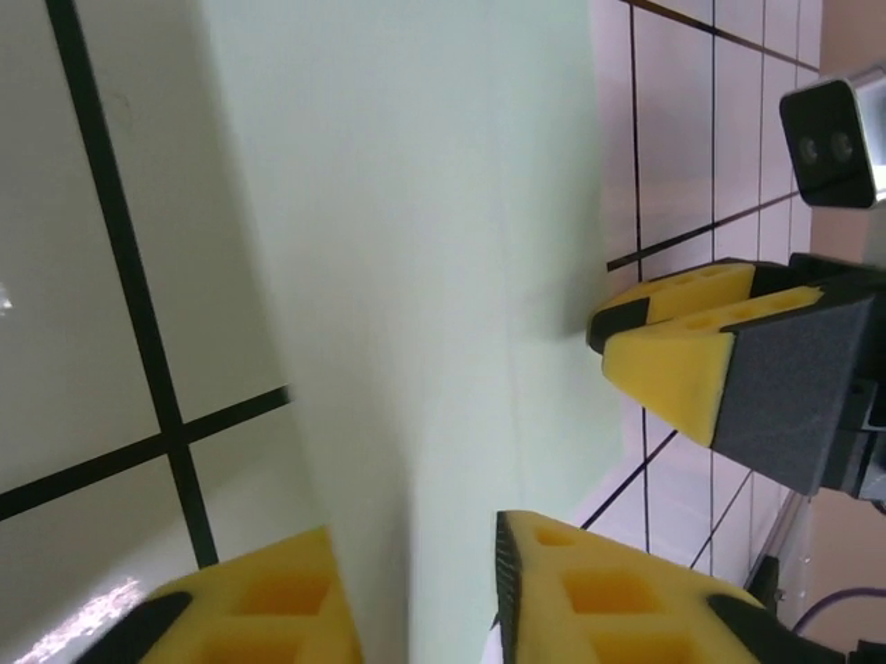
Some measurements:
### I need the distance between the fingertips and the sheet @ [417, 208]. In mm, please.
79

